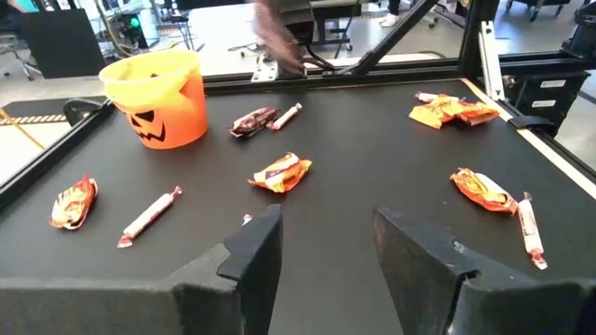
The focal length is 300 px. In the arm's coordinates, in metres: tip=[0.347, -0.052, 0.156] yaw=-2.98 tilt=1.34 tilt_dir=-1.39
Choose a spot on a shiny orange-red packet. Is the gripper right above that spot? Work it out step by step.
Shiny orange-red packet: at (75, 199)
Where the gripper would land: below the picture
Offset right in the picture ≈ -0.288 m
Offset up in the picture ≈ 0.196 m
Picture right, in the arm's axes = (cos(yaw), sin(yaw)) = (cos(-2.98), sin(-2.98)) = (-0.987, -0.161)
Picture up, in the arm's axes = (-sin(yaw), cos(yaw)) = (0.161, -0.987)
Move = offset right × picture right + offset up × picture up = -0.288 × (-0.987, -0.161) + 0.196 × (0.161, -0.987) = (0.316, -0.147) m
New position = tip + move = (0.347, -0.052) + (0.316, -0.147) = (0.663, -0.199) m
Distance to move = √(0.316² + (-0.147)²) = 0.349 m
Lined up (within 0.02 m)? 0.349 ≥ 0.02, so no
